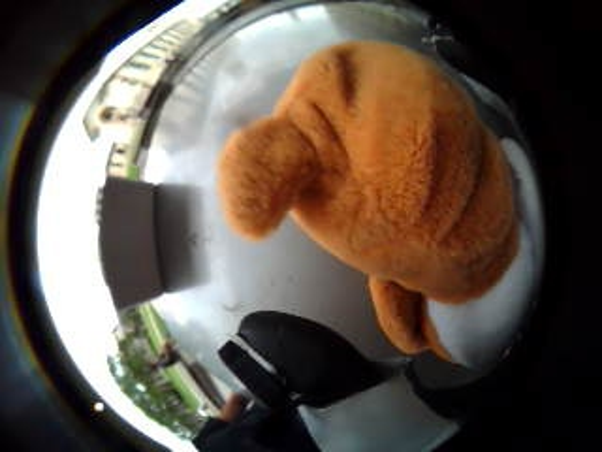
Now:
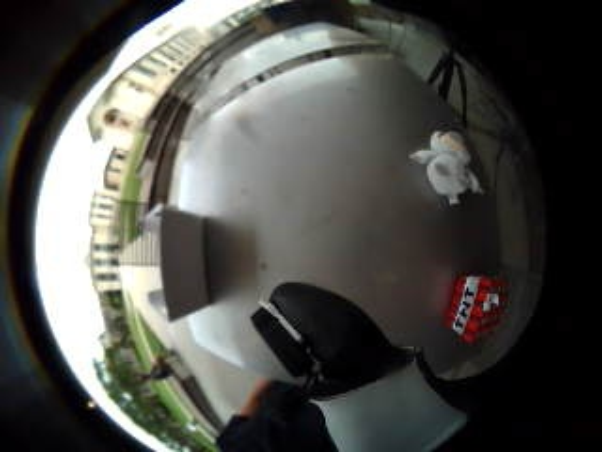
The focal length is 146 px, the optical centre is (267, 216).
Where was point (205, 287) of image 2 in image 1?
[165, 279]
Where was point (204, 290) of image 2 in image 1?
[162, 283]
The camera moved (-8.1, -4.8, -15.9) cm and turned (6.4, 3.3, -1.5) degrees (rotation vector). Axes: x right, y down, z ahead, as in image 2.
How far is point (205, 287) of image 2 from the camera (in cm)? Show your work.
In image 1: (165, 279)
Lens distortion: too large to triangulate
Estimated depth ≈ 43.4 cm
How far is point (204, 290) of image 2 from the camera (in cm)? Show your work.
In image 1: (162, 283)
Lens distortion: too large to triangulate
Estimated depth ≈ 42.3 cm
